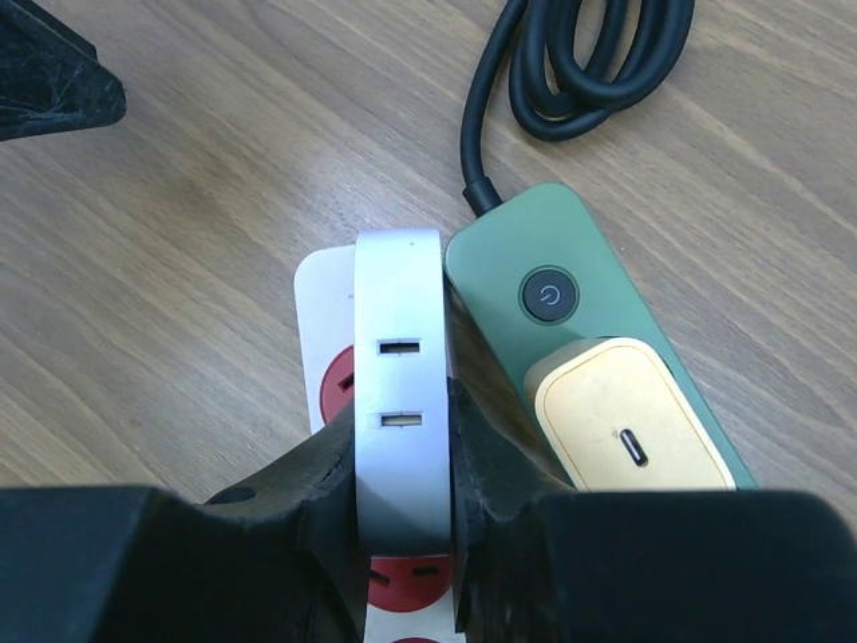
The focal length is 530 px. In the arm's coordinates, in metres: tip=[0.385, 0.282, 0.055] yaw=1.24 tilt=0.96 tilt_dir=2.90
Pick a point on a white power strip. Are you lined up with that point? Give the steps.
White power strip: pixel (326, 273)
Spot straight below the gripper: (429, 388)
Offset right in the picture ≈ -0.028 m
Offset up in the picture ≈ 0.036 m
Picture right, in the arm's axes = (cos(yaw), sin(yaw)) = (cos(1.24), sin(1.24)) = (0.325, 0.946)
Picture up, in the arm's axes = (-sin(yaw), cos(yaw)) = (-0.946, 0.325)
Move = offset right × picture right + offset up × picture up = -0.028 × (0.325, 0.946) + 0.036 × (-0.946, 0.325) = (-0.043, -0.015) m
Target = tip + move = (0.385, 0.282) + (-0.043, -0.015) = (0.342, 0.267) m
Distance to move = √((-0.043)² + (-0.015)²) = 0.046 m
Lined up (within 0.02 m)? 0.046 ≥ 0.02, so no
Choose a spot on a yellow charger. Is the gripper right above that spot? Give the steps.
Yellow charger: pixel (623, 429)
Spot straight below the gripper: (429, 388)
Offset right in the picture ≈ 0.047 m
Offset up in the picture ≈ -0.006 m
Picture right, in the arm's axes = (cos(yaw), sin(yaw)) = (cos(1.24), sin(1.24)) = (0.325, 0.946)
Picture up, in the arm's axes = (-sin(yaw), cos(yaw)) = (-0.946, 0.325)
Move = offset right × picture right + offset up × picture up = 0.047 × (0.325, 0.946) + (-0.006) × (-0.946, 0.325) = (0.021, 0.043) m
Target = tip + move = (0.385, 0.282) + (0.021, 0.043) = (0.406, 0.325) m
Distance to move = √(0.021² + 0.043²) = 0.048 m
Lined up (within 0.02 m)? 0.048 ≥ 0.02, so no
